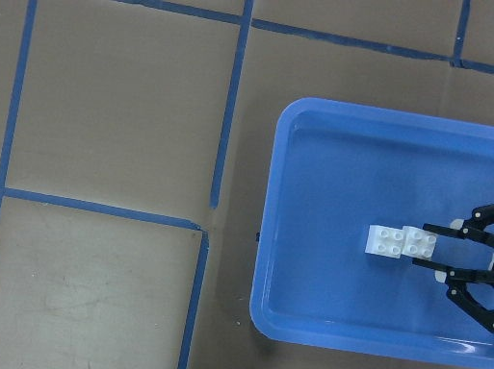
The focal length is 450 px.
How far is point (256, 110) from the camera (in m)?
0.511
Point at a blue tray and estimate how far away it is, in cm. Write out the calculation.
Position in the image: (355, 167)
Edges: (369, 352), (405, 112)
Apparent size = sqrt((405 - 369)^2 + (352 - 112)^2) = 243 px
True size: about 26.3 cm
Depth = focal length * true size / apparent size = 450 * 26.3 / 243 = 48.7 cm
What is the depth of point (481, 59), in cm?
51.3
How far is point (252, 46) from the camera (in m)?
0.510
